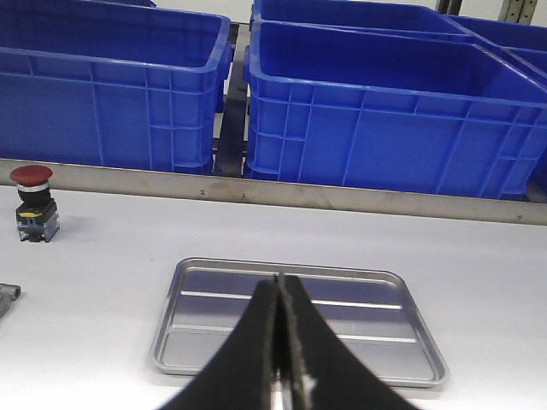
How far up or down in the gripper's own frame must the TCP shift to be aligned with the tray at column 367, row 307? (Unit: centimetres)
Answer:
Down 18 centimetres
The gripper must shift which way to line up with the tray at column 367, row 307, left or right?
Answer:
Right
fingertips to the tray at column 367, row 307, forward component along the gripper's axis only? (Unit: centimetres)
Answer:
Roughly 25 centimetres
